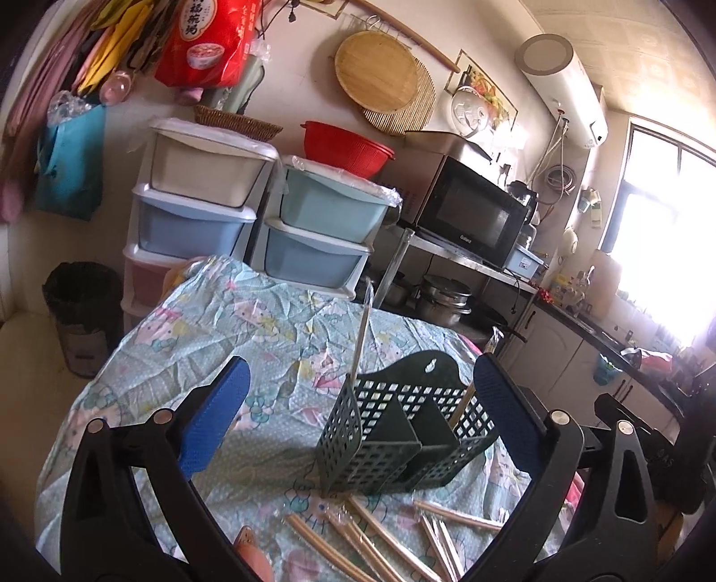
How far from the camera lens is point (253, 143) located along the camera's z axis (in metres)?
0.55

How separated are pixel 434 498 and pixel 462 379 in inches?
13.24

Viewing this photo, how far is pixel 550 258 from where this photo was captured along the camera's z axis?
5.257 ft

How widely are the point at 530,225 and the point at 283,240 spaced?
1432 mm

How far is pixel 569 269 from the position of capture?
1.63m

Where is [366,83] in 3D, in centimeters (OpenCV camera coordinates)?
(3.3, -74.3, 82.1)

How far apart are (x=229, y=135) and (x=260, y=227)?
26.3 centimetres

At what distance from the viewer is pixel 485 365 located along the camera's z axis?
97mm

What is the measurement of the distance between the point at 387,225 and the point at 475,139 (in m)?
0.79

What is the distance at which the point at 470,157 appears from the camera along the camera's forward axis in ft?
2.62

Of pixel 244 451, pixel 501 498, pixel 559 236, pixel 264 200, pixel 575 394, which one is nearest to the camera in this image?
pixel 244 451

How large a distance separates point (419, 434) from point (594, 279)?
200.7 cm

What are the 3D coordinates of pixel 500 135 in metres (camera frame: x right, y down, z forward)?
(0.830, -0.867, 1.265)

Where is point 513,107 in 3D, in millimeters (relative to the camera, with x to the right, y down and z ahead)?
(934, -1069, 1202)

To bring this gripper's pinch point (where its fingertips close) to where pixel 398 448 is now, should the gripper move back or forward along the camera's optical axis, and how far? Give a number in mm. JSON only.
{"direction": "forward", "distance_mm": 76}

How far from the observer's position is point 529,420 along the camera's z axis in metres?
0.06

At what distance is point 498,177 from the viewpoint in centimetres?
139.9

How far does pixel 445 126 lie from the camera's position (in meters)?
1.09

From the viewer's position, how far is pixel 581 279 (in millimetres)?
1376

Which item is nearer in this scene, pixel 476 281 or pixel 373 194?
pixel 373 194

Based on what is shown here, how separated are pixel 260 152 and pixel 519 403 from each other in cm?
66.3

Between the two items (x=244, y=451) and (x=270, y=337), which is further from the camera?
(x=270, y=337)

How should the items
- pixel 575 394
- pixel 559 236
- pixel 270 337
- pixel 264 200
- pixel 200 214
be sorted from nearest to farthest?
1. pixel 270 337
2. pixel 200 214
3. pixel 264 200
4. pixel 575 394
5. pixel 559 236

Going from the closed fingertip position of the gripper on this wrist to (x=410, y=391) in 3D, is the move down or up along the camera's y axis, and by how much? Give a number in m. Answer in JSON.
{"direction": "down", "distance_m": 0.078}

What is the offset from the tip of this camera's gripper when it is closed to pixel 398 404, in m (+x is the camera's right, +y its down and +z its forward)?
(0.042, 0.085, 0.128)

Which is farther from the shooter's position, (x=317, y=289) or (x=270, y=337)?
(x=317, y=289)

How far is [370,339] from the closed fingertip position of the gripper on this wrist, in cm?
44.7
